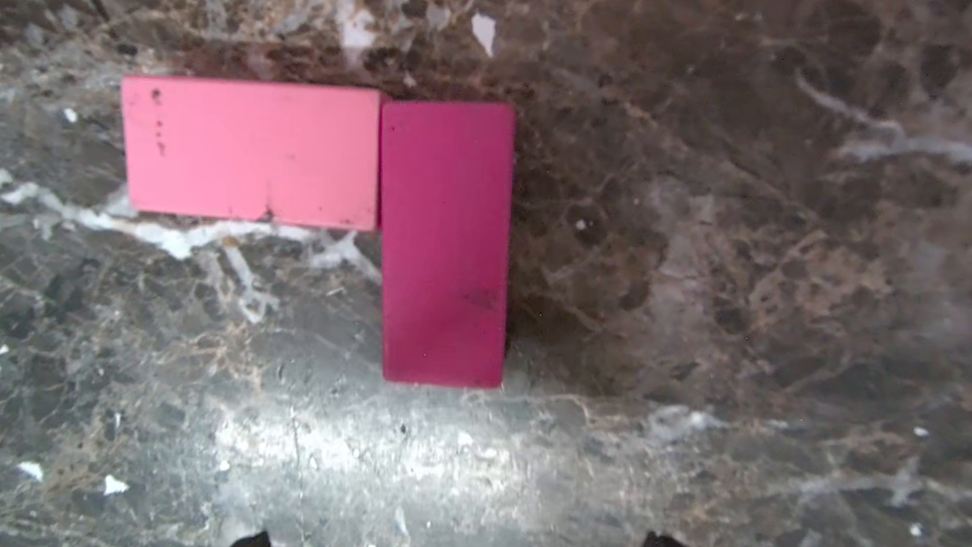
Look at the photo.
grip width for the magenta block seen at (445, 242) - 2.9 centimetres
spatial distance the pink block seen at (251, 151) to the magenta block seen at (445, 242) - 4.8 centimetres
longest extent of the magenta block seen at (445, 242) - 5.9 centimetres
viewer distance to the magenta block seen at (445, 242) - 10.9 centimetres
